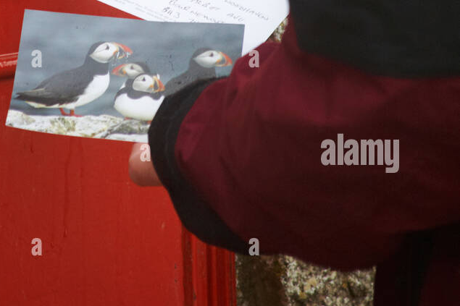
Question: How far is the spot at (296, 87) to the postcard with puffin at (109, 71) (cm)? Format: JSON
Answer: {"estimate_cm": 26.4}

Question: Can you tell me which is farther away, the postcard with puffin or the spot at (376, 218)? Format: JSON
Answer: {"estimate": "postcard with puffin"}

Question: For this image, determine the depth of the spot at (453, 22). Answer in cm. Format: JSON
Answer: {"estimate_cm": 66.8}

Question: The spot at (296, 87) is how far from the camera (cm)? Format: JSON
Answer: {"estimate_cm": 70.5}

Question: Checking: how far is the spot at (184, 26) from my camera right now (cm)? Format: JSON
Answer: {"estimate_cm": 95.0}

